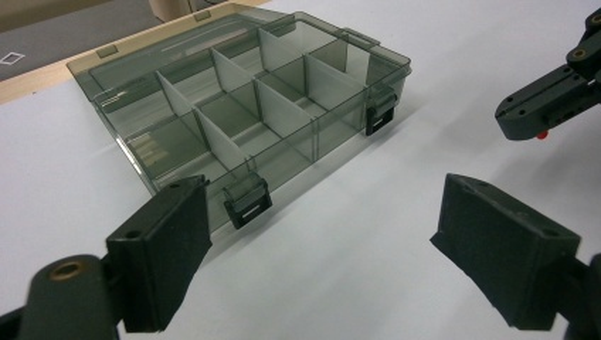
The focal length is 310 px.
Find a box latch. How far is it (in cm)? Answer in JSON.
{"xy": [247, 201], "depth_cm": 17.4}
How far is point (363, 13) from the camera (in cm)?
38.0
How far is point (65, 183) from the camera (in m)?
0.219
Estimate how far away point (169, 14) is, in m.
1.767
